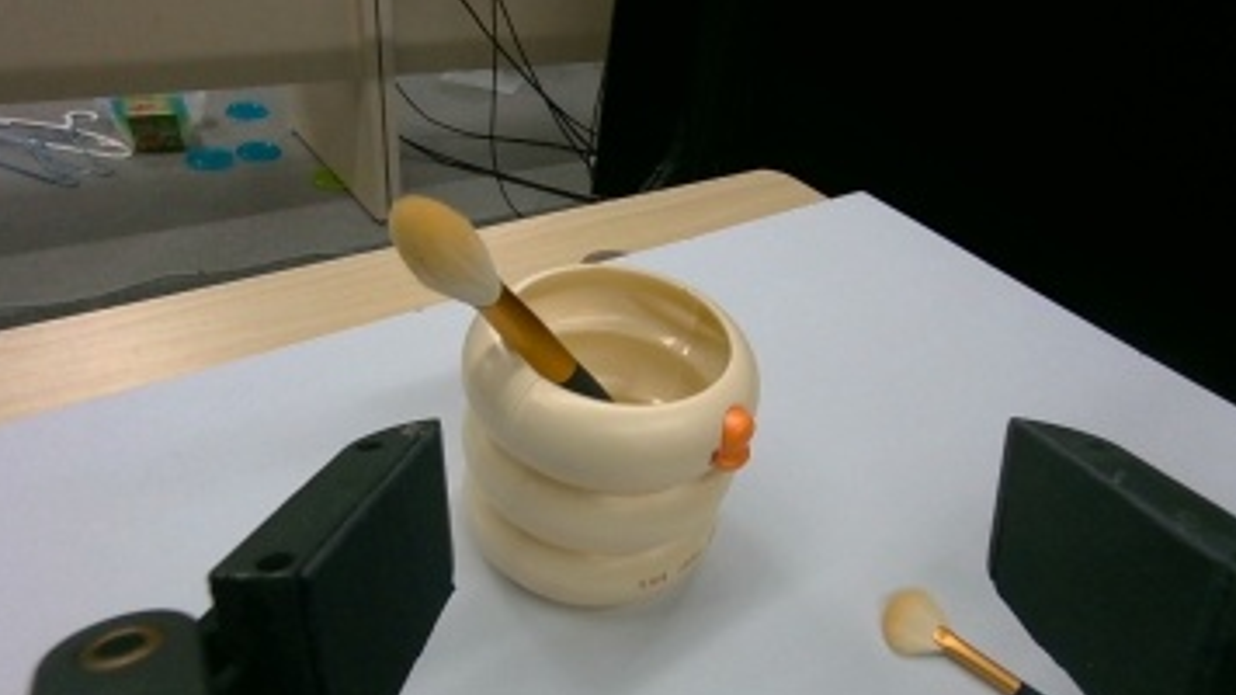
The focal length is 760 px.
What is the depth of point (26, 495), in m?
0.28
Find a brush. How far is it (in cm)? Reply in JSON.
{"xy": [435, 238], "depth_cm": 19.4}
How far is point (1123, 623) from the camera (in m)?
0.08
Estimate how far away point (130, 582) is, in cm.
26.3
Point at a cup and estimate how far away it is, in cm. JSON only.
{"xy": [598, 477], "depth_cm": 23.5}
